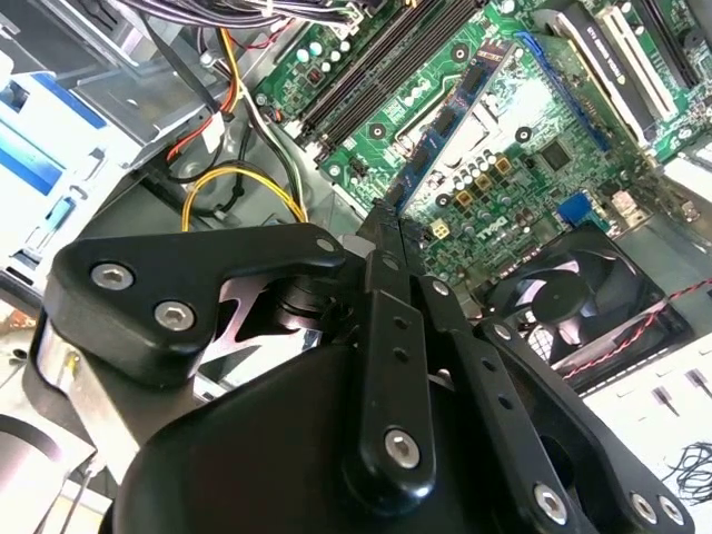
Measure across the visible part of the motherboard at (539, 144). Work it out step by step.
True size: about 28.2 cm
Edges: (298, 144), (686, 144)
Size in the image = 686 - 298 = 388 px
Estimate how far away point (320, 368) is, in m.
0.081
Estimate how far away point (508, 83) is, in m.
0.299
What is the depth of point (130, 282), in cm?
7.7
